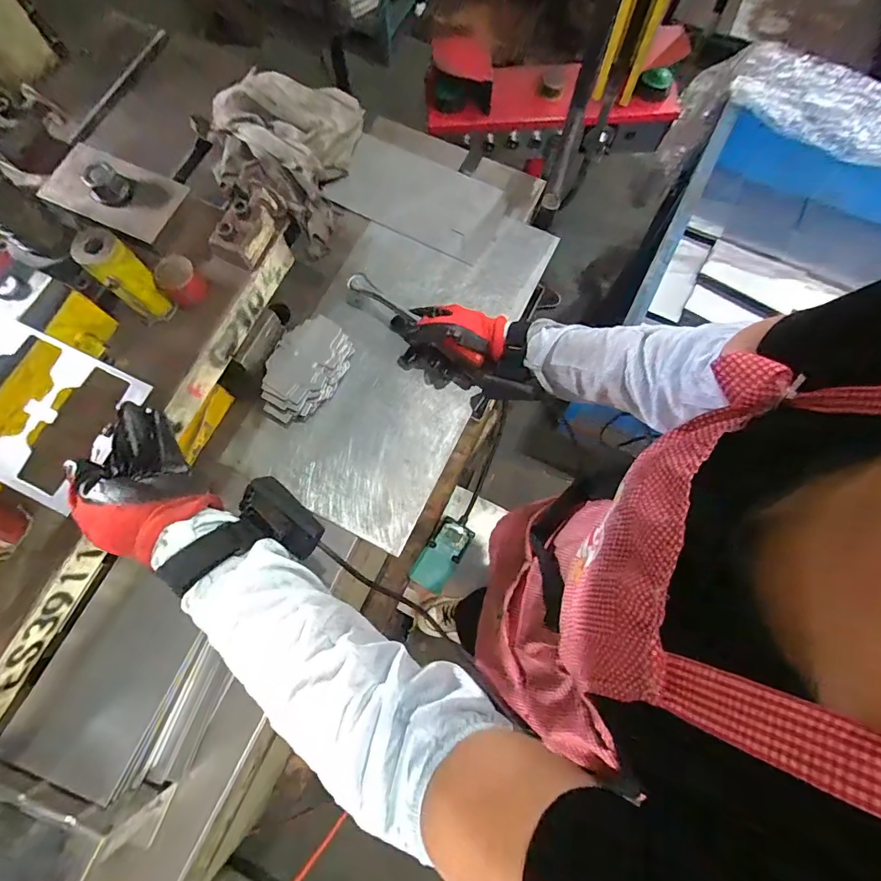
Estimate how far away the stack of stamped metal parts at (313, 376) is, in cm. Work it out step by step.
Opposite edges: (334, 322), (273, 418)
Actual size ≈ 14.4 cm
Size in pixels = √((334 - 273)² + (418 - 322)²) = 114 px
Focal length ≈ 470 px
Distance = focal length × actual size / size in pixels = 470 × 14.4 / 114 = 59.4 cm
